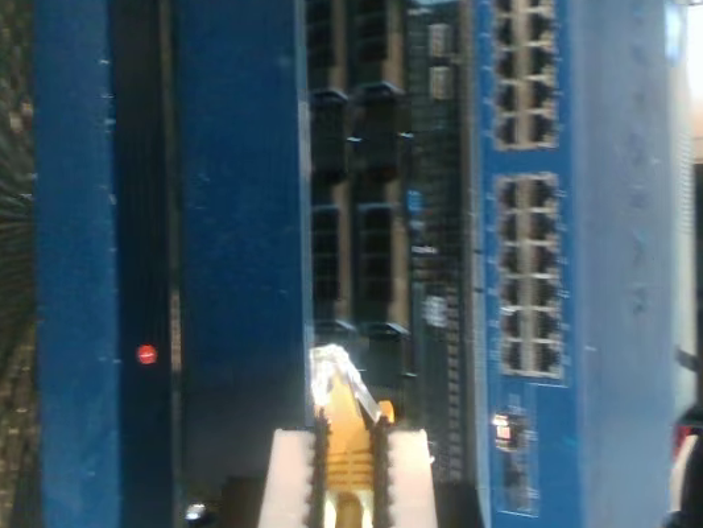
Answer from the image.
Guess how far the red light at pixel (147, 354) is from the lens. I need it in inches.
18.0 inches
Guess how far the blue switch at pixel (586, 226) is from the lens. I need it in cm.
34.7 centimetres
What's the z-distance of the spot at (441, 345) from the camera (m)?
0.357 metres
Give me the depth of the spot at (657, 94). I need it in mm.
478 millimetres
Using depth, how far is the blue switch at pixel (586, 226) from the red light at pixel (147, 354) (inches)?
10.0 inches
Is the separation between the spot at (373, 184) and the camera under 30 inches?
Yes
